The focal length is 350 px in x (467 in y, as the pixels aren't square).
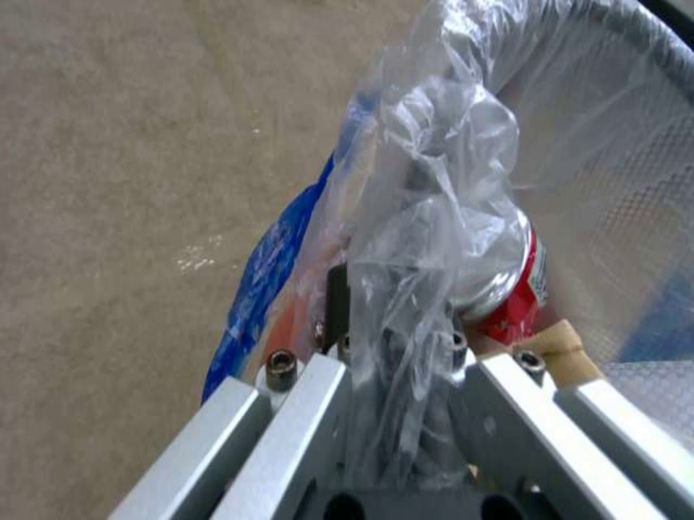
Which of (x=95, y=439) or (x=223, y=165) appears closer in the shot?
(x=95, y=439)

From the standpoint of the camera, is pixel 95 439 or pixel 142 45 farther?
pixel 142 45

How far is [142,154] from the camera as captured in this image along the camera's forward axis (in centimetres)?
53.6

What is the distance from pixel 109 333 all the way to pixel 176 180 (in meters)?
0.208

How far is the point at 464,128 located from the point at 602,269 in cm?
14.3

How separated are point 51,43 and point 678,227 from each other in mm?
813

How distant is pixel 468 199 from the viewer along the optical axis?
0.366ft

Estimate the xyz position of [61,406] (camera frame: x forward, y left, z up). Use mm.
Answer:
(346, 285, -110)

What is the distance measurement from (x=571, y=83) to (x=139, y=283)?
0.464m

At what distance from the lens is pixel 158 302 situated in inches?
17.03

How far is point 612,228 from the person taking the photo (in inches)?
7.23

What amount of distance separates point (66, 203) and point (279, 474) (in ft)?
1.745

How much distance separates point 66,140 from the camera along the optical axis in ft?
1.639

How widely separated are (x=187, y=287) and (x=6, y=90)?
35.8 cm

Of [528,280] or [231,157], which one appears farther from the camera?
[231,157]

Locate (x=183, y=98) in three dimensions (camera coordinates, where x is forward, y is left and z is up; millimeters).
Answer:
(630, 296, 217)

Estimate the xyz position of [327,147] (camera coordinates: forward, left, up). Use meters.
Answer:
(0.711, 0.041, 0.169)

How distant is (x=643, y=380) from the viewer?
192 millimetres

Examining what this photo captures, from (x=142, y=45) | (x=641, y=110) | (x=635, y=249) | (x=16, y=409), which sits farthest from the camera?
(x=142, y=45)

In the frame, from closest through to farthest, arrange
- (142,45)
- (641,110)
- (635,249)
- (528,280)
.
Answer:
(528,280) < (641,110) < (635,249) < (142,45)

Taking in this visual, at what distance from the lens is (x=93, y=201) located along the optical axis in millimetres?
468

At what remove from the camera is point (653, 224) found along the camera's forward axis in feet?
0.573

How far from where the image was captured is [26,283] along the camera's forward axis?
390 millimetres
